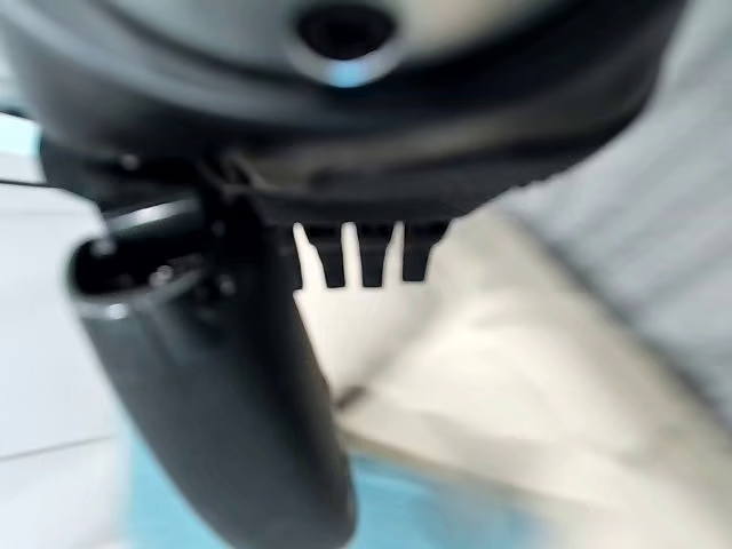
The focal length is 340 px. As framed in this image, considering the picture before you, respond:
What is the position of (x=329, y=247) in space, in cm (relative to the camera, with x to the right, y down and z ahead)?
(-1.1, -1.2, 11.0)

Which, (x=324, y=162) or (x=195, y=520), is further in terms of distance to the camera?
(x=195, y=520)

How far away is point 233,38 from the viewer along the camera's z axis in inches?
1.73

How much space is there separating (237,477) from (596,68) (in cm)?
10.2

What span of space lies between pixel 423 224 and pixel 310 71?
0.061m

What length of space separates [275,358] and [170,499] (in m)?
0.304

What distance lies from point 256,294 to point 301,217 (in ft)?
0.064

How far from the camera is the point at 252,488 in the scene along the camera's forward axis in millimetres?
82

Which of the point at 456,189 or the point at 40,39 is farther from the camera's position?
the point at 456,189

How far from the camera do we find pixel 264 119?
0.049 m

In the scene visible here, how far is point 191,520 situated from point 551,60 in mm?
349

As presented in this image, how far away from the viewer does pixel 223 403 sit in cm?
6.8

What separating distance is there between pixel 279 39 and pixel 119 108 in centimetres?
2.4

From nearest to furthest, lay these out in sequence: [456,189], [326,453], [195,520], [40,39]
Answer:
[40,39]
[456,189]
[326,453]
[195,520]

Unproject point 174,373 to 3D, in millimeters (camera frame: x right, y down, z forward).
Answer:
(-34, 16, 62)

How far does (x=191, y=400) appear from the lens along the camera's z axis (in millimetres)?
65

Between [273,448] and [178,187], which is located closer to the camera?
[178,187]

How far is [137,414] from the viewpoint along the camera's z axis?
67mm

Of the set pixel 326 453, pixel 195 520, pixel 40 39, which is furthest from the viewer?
pixel 195 520

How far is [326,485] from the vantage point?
9.7cm

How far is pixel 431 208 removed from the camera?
73 mm

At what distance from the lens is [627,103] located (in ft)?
0.177

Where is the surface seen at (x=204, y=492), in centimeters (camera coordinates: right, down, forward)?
(-3.7, 4.7, 8.0)
